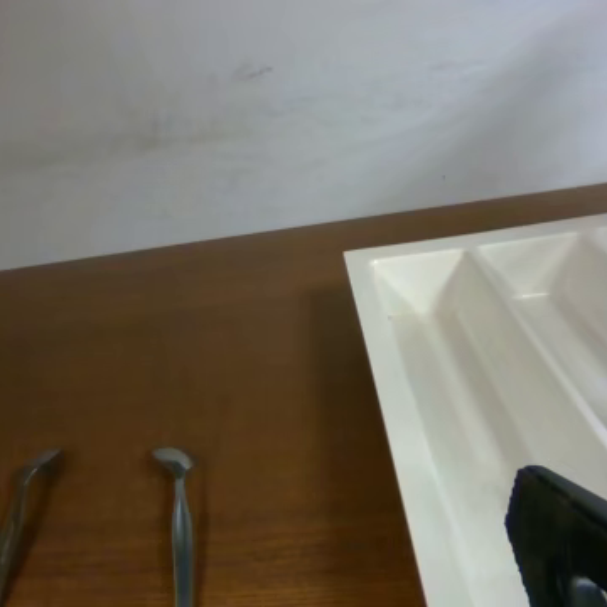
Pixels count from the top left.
nearest to the jaws — the thin metal utensil near (37,466) or the shiny metal spoon near (172,457)?
a) the thin metal utensil b) the shiny metal spoon
=> b
